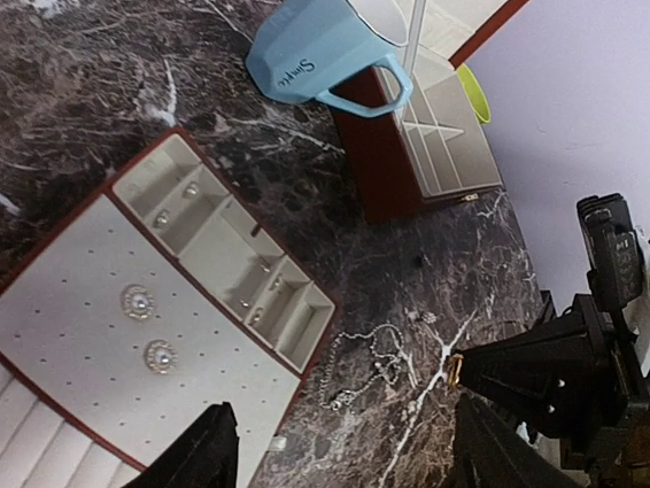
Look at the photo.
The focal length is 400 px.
Q: Which side is the cream slotted tray near (240, 318) on compared to the blue mug near (340, 25) in the image, right or left?
A: left
Q: For the blue mug near (340, 25) to reach the cream slotted tray near (240, 318), which vertical direction in the image does it need to move?
A: down
Q: Moving 20 centimetres along the pointing direction, do the gripper's fingertips overshoot the cream slotted tray near (240, 318)?
A: Yep
